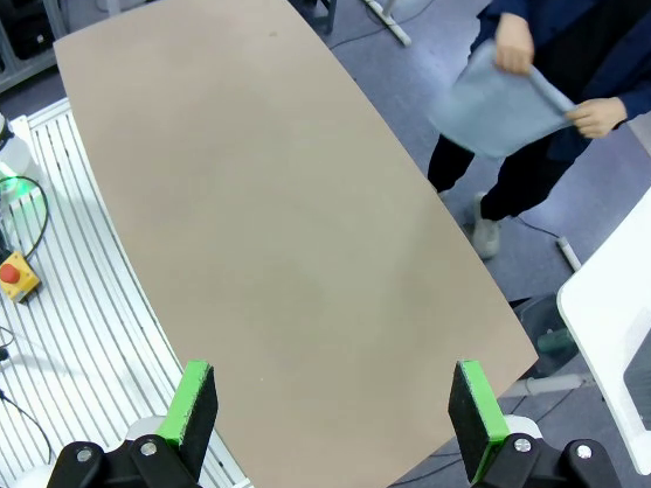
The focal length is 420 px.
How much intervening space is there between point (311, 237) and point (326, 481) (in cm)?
42.8

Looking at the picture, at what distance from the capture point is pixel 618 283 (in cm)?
92.1

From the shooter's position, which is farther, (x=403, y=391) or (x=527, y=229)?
(x=527, y=229)

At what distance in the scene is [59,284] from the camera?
2.503 feet

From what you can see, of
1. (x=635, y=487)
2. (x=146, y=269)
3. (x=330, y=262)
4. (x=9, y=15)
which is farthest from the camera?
(x=635, y=487)

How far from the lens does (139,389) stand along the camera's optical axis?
73.1 centimetres

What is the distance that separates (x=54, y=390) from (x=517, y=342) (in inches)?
37.10

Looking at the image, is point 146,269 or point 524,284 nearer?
point 146,269

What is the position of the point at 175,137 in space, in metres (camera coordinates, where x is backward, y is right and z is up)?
(-0.783, -0.293, 0.212)

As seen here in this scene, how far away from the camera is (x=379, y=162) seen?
0.861 m

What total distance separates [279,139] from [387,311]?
39.5cm

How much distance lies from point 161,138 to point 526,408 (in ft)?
5.885

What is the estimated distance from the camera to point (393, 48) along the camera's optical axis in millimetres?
2288

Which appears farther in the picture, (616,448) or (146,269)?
(616,448)

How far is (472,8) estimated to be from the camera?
269.3 centimetres

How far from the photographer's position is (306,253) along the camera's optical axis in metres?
0.755

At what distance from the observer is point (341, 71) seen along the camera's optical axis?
0.936 meters

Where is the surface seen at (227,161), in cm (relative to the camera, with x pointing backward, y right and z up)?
(-78.8, -18.7, 15.9)

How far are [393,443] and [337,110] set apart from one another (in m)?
0.675

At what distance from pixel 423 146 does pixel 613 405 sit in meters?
1.543

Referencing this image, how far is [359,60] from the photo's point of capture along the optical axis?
2.184 meters

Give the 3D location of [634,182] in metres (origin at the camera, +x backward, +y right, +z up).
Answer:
(-2.456, 2.214, 0.464)

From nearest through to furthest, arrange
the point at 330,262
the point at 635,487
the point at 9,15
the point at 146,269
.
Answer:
the point at 146,269
the point at 330,262
the point at 9,15
the point at 635,487
